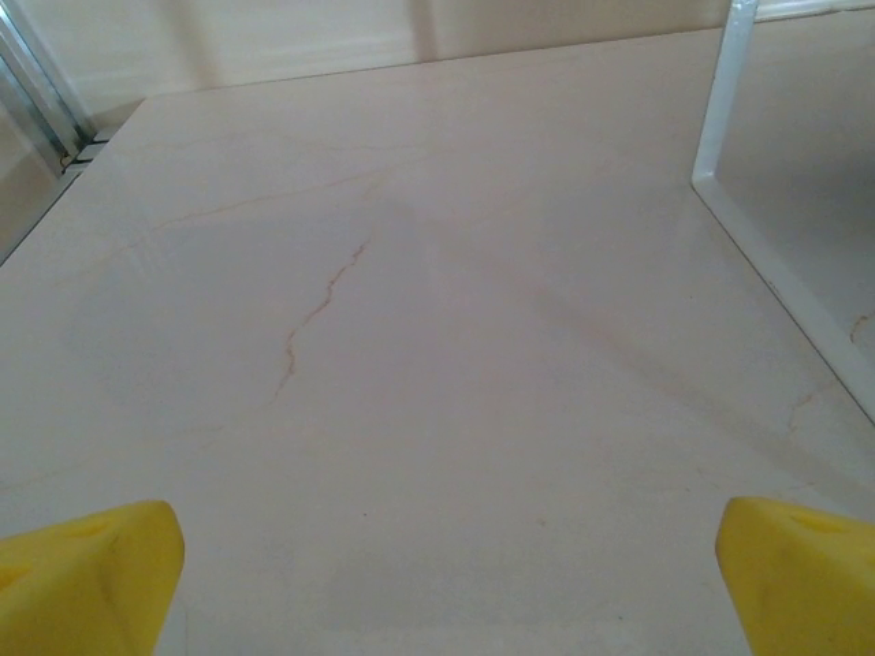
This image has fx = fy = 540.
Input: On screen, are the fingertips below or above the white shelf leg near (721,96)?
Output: below
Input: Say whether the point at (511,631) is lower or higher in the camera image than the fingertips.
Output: lower
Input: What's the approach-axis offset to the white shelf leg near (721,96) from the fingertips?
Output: 18.6 cm
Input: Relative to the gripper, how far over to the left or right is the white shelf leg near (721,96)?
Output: right 12.1 cm
